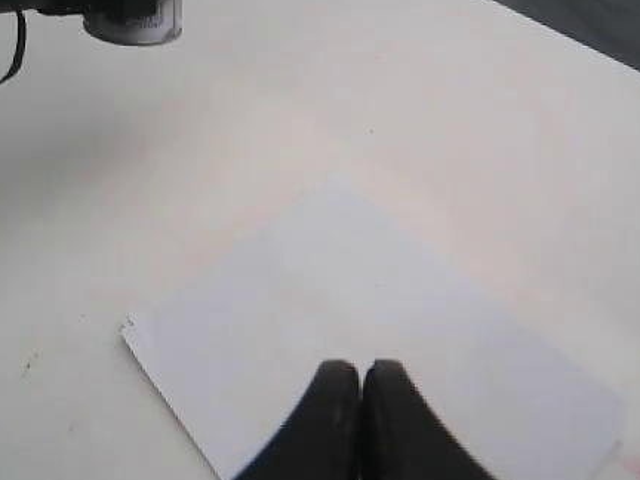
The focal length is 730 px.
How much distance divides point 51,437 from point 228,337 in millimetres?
143

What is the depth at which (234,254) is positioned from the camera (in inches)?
23.93

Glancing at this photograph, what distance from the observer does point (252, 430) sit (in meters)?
0.505

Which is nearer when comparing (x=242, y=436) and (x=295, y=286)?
(x=242, y=436)

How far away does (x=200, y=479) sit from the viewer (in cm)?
49.4

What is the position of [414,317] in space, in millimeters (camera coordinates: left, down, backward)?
(-70, 58, -537)

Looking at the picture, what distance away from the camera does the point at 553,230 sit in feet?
1.858

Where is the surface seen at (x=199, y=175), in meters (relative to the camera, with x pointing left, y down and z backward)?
(0.111, -0.059, -0.677)

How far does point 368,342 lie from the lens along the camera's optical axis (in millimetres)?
531

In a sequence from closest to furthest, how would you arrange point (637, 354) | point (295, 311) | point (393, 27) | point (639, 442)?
point (639, 442) < point (637, 354) < point (295, 311) < point (393, 27)

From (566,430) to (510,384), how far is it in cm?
4.6

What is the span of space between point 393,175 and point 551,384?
23.2 cm

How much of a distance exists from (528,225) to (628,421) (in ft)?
0.564

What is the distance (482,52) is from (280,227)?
0.906 ft

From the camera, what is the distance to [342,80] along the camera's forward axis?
725 millimetres

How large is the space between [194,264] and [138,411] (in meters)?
0.131

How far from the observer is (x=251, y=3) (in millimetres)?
838

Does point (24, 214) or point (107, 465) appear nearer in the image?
point (107, 465)

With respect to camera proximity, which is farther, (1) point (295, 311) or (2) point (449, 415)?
(1) point (295, 311)

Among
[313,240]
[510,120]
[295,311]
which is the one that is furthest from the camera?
[510,120]

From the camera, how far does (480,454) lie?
0.465 meters

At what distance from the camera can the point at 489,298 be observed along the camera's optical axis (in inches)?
21.10

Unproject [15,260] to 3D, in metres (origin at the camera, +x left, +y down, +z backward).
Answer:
(0.265, 0.018, -0.653)
